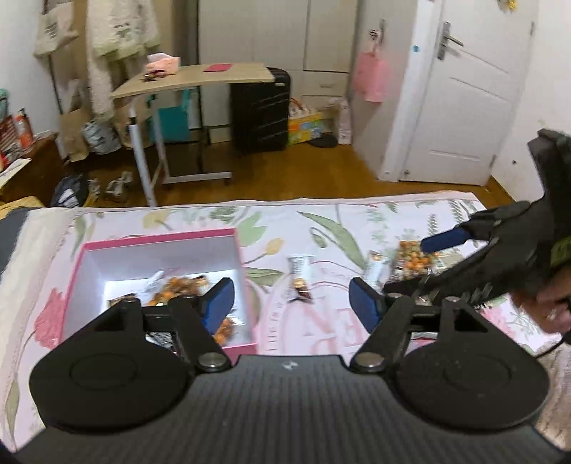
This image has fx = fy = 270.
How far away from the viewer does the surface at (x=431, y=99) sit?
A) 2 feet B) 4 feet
B
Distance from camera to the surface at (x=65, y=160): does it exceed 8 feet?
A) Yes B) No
B
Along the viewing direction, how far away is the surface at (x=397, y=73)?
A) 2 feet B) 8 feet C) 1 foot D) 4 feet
D
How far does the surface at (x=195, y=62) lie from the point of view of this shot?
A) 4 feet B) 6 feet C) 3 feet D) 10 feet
A
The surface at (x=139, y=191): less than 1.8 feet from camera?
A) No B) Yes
A
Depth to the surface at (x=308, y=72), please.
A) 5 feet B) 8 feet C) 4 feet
A
